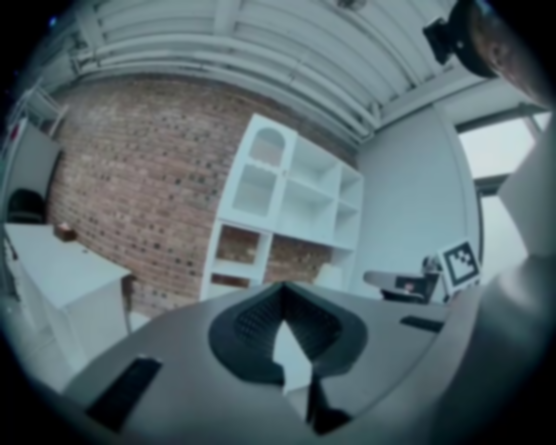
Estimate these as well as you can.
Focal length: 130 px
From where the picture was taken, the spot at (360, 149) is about 1487 mm away.
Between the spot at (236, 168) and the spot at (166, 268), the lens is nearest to the spot at (236, 168).
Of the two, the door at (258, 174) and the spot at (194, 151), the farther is the spot at (194, 151).
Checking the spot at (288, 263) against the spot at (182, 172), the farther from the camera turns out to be the spot at (288, 263).
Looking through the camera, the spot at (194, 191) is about 802 mm away.
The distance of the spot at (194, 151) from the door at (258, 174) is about 588 mm.
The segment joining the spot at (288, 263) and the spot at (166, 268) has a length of 921 mm.
